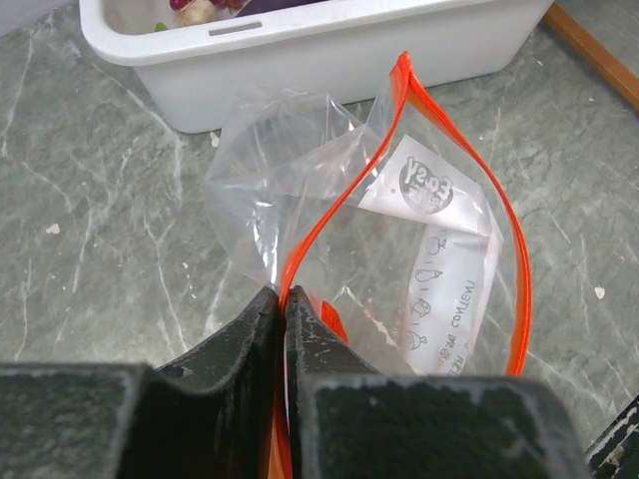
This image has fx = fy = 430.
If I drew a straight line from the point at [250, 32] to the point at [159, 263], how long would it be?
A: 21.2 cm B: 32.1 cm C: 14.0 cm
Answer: A
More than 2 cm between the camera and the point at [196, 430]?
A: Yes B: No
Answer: A
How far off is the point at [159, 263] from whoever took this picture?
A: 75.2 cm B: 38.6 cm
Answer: B
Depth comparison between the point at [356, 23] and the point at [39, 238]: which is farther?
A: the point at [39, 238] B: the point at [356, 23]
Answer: A
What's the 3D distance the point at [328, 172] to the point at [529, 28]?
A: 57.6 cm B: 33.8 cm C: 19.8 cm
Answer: B
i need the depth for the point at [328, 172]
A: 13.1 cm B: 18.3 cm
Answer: B
